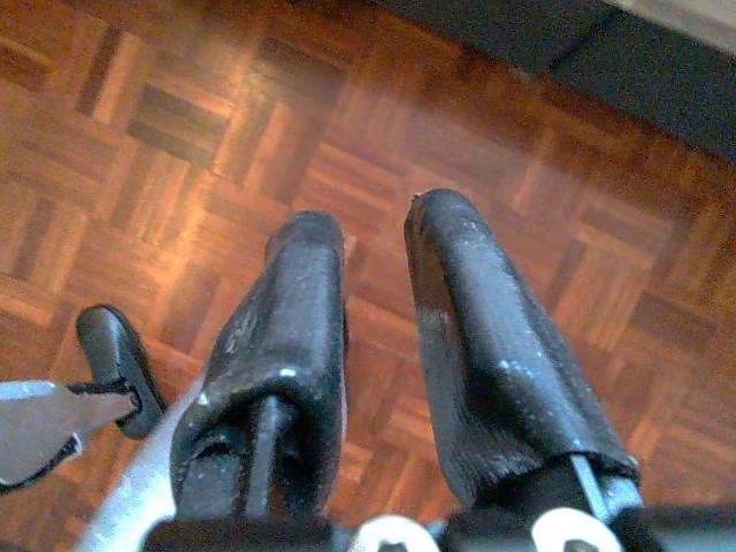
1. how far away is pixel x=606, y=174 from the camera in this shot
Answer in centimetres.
67.1
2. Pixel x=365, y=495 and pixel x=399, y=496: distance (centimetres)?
5.3
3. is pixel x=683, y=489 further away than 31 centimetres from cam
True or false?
true
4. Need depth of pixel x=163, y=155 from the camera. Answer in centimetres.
66.4
